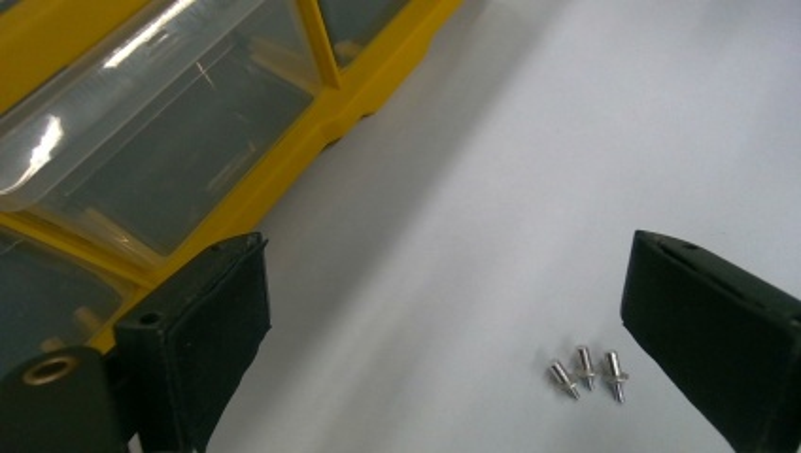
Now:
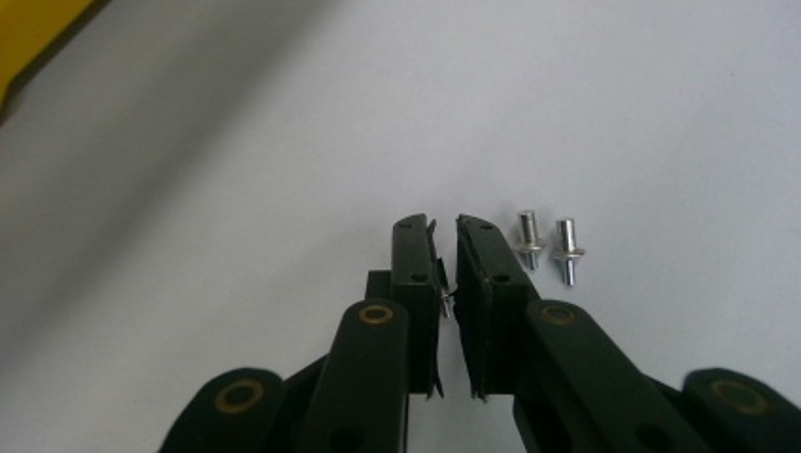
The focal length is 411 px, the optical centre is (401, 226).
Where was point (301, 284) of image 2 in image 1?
[417, 400]
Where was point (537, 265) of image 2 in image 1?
[593, 387]
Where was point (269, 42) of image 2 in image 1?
[386, 220]
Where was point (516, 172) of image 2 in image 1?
[570, 314]
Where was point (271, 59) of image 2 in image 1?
[388, 232]
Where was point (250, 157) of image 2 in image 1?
[376, 303]
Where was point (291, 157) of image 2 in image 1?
[406, 303]
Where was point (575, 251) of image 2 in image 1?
[621, 376]
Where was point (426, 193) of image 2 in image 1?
[504, 330]
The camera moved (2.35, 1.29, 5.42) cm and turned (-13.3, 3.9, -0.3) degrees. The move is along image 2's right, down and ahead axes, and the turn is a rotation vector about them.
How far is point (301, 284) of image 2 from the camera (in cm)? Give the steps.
Same point in image 1: (417, 400)
Lens distortion: small
Without the rotation = (417, 400) rotated by (13.3, -3.9, 0.3) degrees = (388, 296)
Shift in x = 388 − 301 = 87 px
Pixels from centre = 388 − 401 = -13 px
Depth = (focal length × move right − pixels from centre × move ahead) ÷ shift = (411 × 2.35 − (-13) × 5.42) ÷ 87 = (965.85 − (-70.46)) ÷ 87 = 1036.31 ÷ 87 = 11.9 cm
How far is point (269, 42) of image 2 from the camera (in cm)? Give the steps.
Same point in image 1: (386, 220)
Lens distortion: small
Without the rotation = (386, 220) rotated by (13.3, -3.9, 0.3) degrees = (357, 122)
Shift in x = 357 − 269 = 88 px
Pixels from centre = 357 − 401 = -44 px
Depth = (focal length × move right − pixels from centre × move ahead) ÷ shift = (411 × 2.35 − (-44) × 5.42) ÷ 88 = (965.85 − (-238.48)) ÷ 88 = 1204.33 ÷ 88 = 13.7 cm
